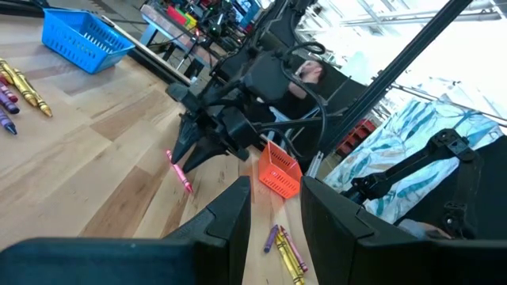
Question: Which side of the yellow crayon at x=287, y=262, right or left from the camera's view, can a gripper come in from sideways with no risk of bumping the pink crayon at x=180, y=173?
Answer: Right

Question: If a flashlight at the pink crayon at x=180, y=173 were aimed straight at the yellow crayon at x=287, y=262, which way across the photo would its beam point, right or left?
Answer: Right

Question: Which of the pink crayon at x=180, y=173 or the yellow crayon at x=287, y=262 would a wiper moving downward from the image's top border reach sooner?
Answer: The pink crayon

